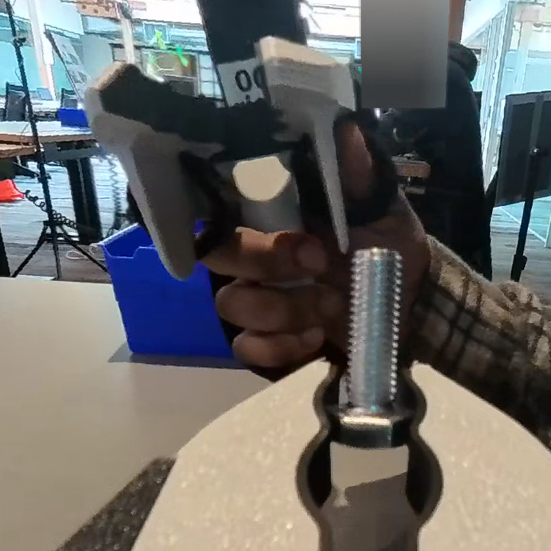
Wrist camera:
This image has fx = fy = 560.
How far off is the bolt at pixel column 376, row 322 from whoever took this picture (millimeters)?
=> Depth: 107 millimeters.
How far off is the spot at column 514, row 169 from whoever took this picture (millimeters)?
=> Depth: 1724 millimeters.
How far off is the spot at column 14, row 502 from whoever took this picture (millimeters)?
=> Depth: 339 millimeters.
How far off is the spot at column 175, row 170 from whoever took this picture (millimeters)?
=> Depth: 223 millimeters.
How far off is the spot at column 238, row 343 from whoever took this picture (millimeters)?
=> Depth: 258 millimeters.
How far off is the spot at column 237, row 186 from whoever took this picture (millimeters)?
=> Depth: 253 millimeters.
